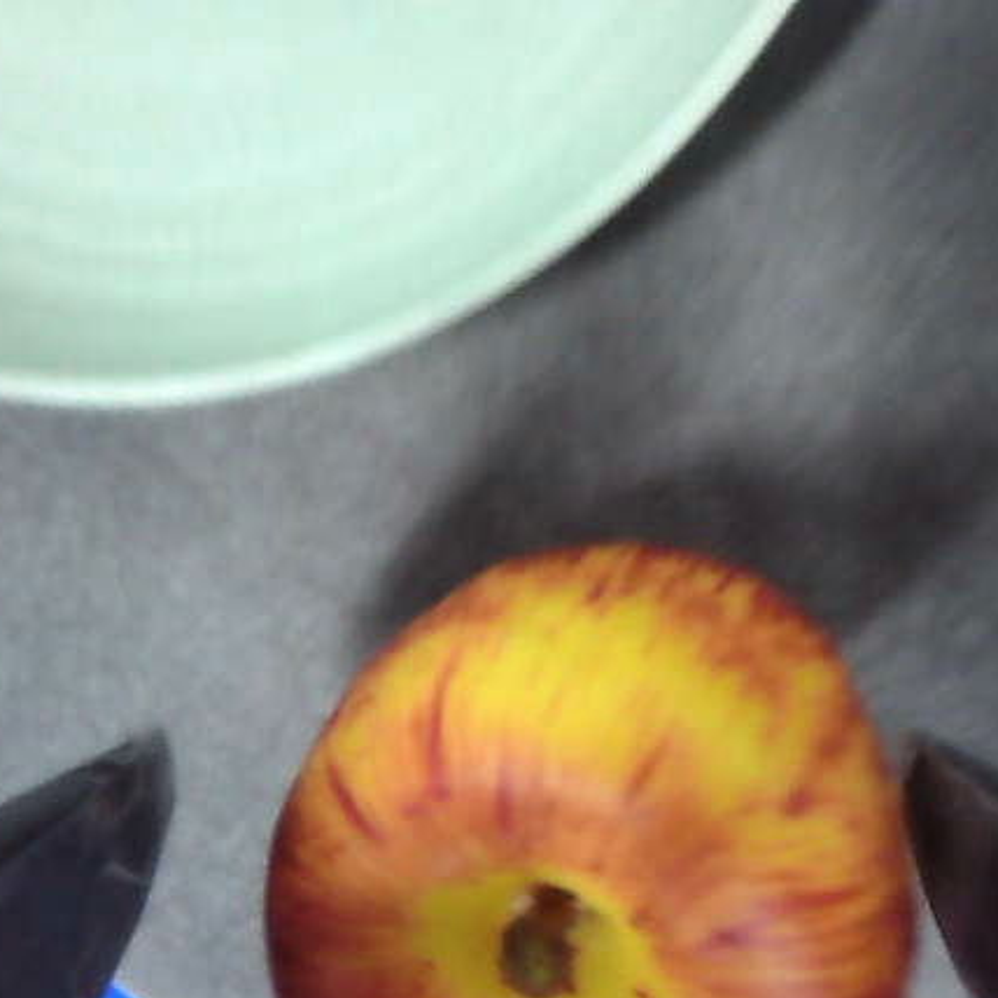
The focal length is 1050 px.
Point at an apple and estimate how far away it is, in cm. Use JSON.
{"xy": [595, 810], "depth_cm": 9.6}
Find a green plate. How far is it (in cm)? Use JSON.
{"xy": [54, 199], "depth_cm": 15.0}
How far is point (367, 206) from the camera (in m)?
0.141
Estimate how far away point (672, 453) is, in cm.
15.1
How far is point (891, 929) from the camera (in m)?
0.099
